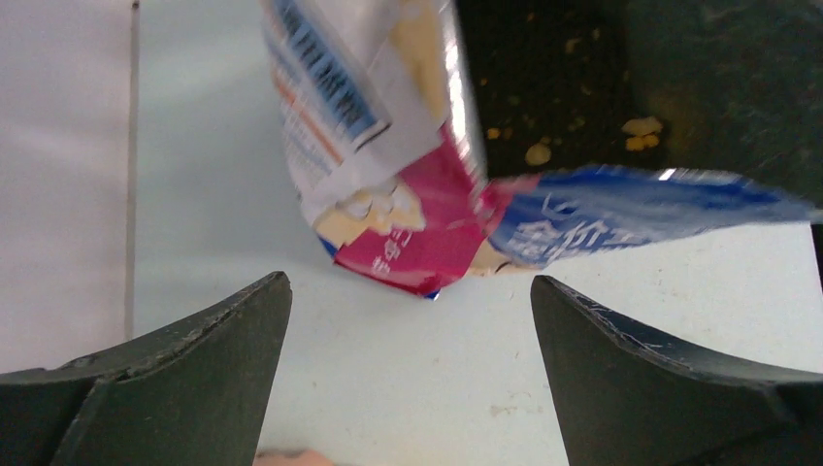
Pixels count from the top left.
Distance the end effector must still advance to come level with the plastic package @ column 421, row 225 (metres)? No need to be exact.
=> 0.05 m
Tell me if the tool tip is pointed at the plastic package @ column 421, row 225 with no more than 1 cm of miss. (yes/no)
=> no
